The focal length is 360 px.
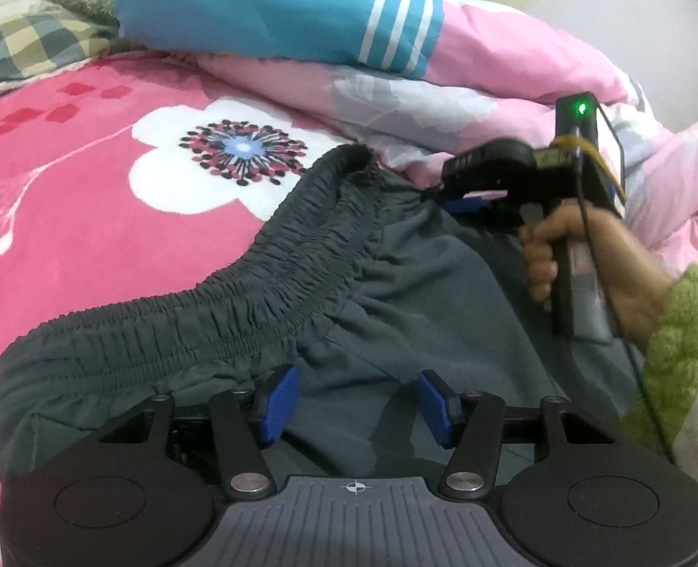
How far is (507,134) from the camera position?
0.335 metres

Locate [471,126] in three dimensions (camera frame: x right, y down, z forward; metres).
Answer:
(0.125, -0.163, 0.336)

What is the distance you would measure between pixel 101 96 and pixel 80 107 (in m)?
0.041

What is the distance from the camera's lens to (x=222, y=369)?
13.6cm

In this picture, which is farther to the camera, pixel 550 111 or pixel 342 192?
pixel 550 111

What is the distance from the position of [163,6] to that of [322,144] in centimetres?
28.7

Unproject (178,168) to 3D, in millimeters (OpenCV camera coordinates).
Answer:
(-135, -91, 257)

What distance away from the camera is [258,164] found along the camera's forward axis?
0.300 metres

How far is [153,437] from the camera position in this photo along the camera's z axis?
0.070 meters

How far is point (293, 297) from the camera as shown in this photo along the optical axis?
0.542 feet

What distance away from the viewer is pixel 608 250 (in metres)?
0.200

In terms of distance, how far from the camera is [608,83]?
1.232ft

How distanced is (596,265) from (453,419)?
0.185m

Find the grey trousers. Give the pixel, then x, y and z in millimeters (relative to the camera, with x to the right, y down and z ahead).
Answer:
(395, 273), at (25, -5, 196)

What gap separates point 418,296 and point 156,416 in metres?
0.145

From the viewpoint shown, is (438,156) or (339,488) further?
(438,156)

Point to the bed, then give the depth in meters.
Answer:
[89, 176], 0.212 meters

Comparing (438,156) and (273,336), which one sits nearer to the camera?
(273,336)

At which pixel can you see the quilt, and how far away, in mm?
(478,93), 349 mm

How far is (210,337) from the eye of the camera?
14.4cm
